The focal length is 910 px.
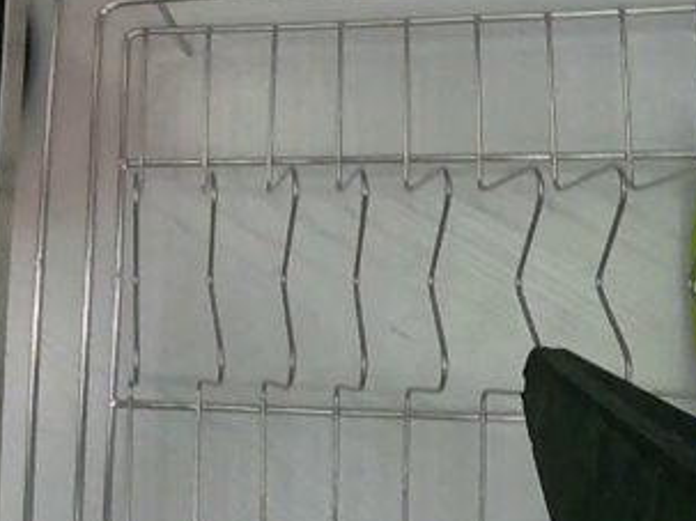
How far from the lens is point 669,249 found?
0.395 metres

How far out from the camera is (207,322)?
1.361 ft

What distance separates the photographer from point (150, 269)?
42.0 centimetres

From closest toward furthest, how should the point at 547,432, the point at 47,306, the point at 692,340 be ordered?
the point at 547,432
the point at 692,340
the point at 47,306

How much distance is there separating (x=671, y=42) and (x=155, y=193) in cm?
24.2

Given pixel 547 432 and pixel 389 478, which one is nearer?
pixel 547 432

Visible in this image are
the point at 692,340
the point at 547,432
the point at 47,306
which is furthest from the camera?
the point at 47,306

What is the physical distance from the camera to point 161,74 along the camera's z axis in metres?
0.429

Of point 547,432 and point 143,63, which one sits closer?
point 547,432

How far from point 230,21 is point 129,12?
52 mm

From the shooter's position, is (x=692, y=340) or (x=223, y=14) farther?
(x=223, y=14)

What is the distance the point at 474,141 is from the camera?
1.345 feet

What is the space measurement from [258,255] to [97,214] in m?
0.082

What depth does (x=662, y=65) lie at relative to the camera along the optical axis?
1.327 ft

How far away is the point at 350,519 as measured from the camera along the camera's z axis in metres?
0.398

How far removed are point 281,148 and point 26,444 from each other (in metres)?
0.185

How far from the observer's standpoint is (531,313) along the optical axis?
399 mm

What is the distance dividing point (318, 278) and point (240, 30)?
0.125 m

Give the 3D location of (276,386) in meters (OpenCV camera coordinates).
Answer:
(-0.033, 0.056, 0.405)

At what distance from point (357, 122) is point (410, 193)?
0.135 feet

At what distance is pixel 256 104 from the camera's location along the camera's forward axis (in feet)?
1.386

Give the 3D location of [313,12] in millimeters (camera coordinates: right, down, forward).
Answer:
(-17, -117, 424)

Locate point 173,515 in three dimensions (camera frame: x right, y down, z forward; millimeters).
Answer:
(-80, 116, 408)
